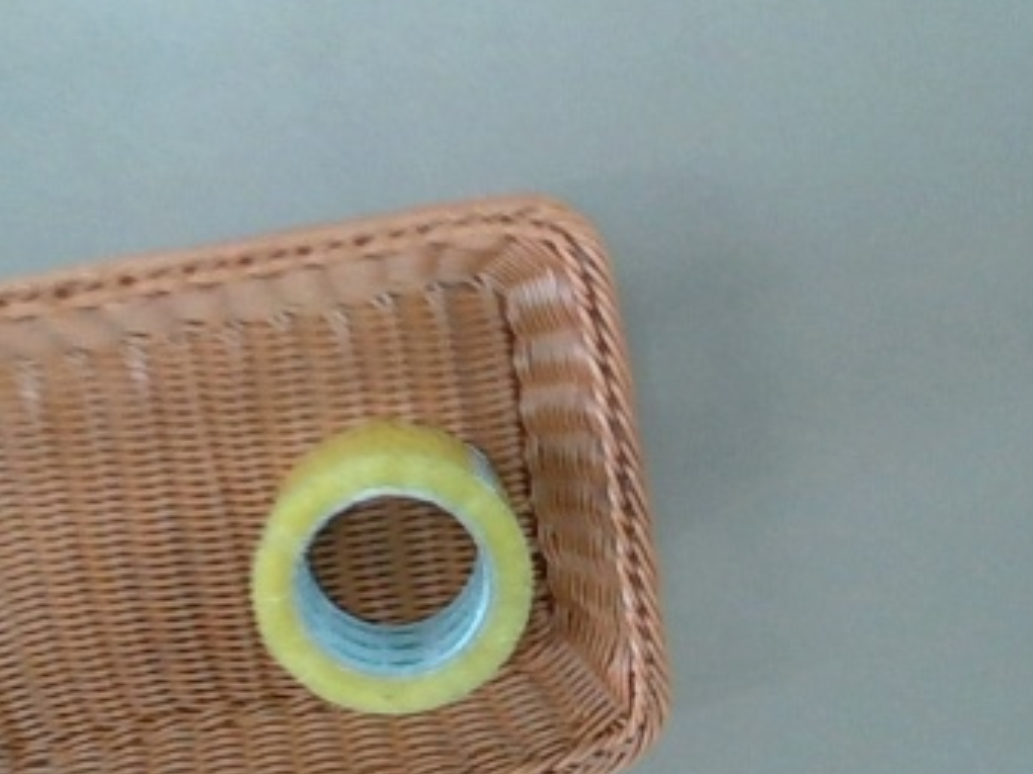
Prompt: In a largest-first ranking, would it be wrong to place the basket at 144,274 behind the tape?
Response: yes

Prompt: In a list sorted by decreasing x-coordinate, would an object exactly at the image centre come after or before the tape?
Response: before

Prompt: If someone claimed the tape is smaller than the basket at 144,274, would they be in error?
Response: no

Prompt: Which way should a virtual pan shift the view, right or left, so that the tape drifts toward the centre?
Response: left

